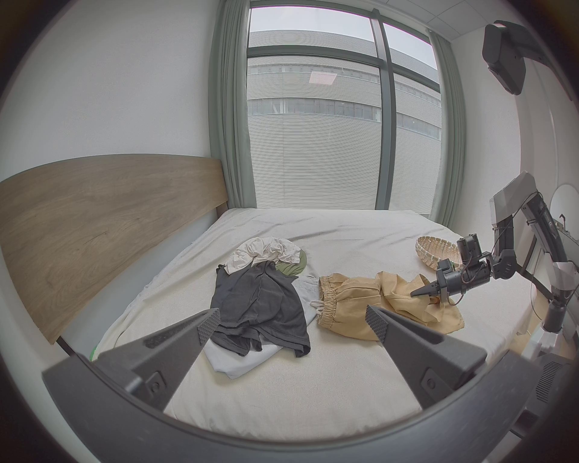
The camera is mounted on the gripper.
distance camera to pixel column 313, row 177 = 1.47 m
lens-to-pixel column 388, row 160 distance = 1.34 m
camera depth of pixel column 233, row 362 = 0.23 m
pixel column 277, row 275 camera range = 0.52 m
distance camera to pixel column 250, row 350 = 0.27 m
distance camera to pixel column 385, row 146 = 1.32 m
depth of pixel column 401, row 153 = 1.30 m
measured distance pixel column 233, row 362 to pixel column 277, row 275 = 0.31 m
